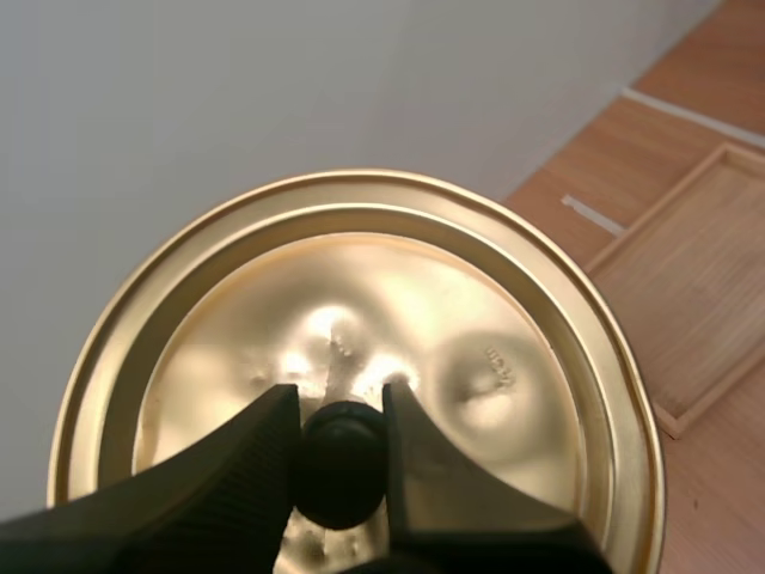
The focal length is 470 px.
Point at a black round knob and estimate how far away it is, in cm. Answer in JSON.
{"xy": [338, 472], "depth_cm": 11.2}
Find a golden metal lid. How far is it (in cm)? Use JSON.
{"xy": [338, 284], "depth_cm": 14.7}
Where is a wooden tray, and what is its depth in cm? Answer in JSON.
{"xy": [681, 280], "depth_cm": 48.6}
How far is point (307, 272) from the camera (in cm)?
14.9
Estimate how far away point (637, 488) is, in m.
0.122
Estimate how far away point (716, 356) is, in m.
0.433
